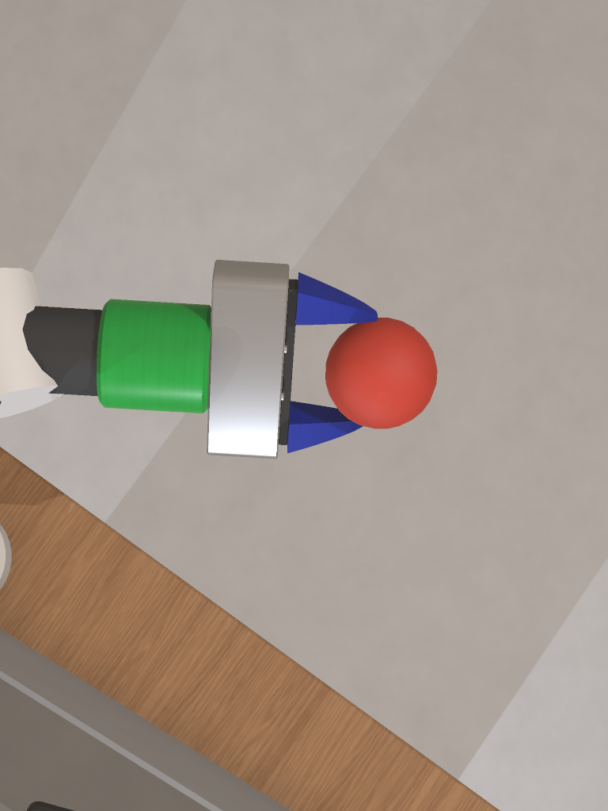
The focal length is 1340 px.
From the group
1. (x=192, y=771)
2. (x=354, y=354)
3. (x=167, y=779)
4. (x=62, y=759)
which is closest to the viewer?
(x=354, y=354)

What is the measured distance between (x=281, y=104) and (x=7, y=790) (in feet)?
3.847

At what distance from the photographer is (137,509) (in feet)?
6.253

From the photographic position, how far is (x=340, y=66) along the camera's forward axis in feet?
6.608

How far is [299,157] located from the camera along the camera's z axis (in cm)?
199.1

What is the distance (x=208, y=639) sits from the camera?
3.893 feet

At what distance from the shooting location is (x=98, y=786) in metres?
1.162

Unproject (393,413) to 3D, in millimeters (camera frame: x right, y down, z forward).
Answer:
(55, 5, 830)

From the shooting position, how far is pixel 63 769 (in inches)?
45.81

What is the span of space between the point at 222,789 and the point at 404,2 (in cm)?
135.8

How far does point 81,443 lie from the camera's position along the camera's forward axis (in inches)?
75.51

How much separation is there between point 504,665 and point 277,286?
1.199 metres

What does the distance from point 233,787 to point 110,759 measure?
0.132 m

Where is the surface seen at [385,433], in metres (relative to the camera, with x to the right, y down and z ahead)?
(0.118, 0.041, 1.931)

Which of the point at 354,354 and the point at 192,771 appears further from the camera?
the point at 192,771

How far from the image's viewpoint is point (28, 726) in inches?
46.00

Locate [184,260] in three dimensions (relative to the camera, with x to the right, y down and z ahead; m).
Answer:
(-0.176, -0.212, 1.963)

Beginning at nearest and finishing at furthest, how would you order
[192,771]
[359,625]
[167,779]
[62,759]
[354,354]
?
[354,354], [167,779], [192,771], [62,759], [359,625]

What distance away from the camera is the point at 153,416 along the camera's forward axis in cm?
192.7

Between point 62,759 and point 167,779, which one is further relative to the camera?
point 62,759

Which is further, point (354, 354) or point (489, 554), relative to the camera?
point (489, 554)

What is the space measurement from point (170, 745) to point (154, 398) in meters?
0.401
